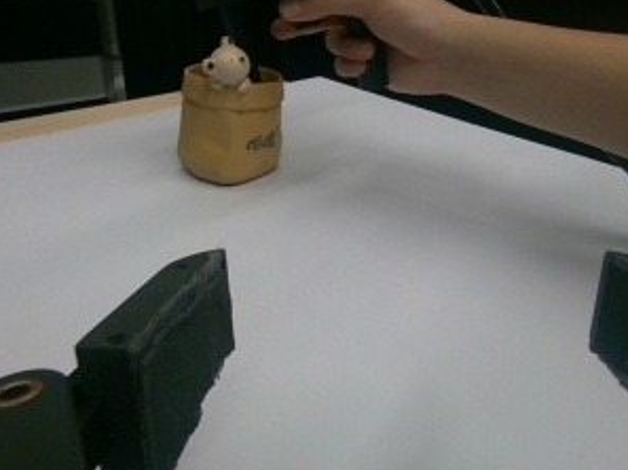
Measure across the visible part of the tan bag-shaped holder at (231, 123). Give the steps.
Physical span ≈ 7.7 cm
Edge pixels: (179, 122), (281, 128)
Span in the image = √((281 - 179)² + (128 - 122)²) = 102 px
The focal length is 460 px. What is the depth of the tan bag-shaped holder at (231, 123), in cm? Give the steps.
Distance from the camera = focal length × physical span / span in the image = 460 × 7.7 / 102 = 34.7 cm
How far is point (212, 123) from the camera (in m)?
0.34
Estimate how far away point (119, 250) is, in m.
0.27
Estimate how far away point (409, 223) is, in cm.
36.0
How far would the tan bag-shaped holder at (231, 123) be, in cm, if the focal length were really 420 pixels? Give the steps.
Distance from the camera = focal length × physical span / span in the image = 420 × 7.7 / 102 = 31.7 cm
